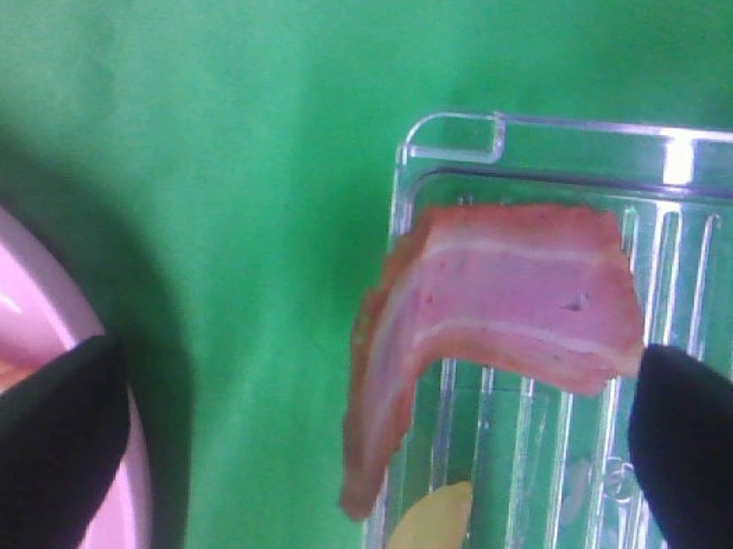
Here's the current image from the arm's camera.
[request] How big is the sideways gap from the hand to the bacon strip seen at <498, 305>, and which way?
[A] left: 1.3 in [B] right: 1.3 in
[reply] B
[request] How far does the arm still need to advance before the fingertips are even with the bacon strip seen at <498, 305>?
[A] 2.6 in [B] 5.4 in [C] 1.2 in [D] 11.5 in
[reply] A
